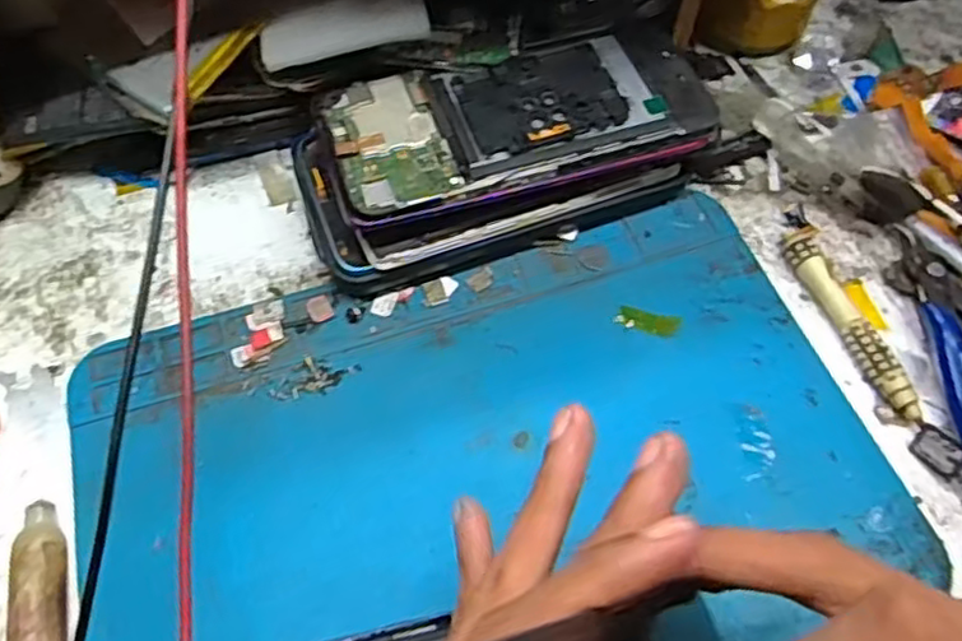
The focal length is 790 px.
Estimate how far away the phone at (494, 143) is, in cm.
33.3
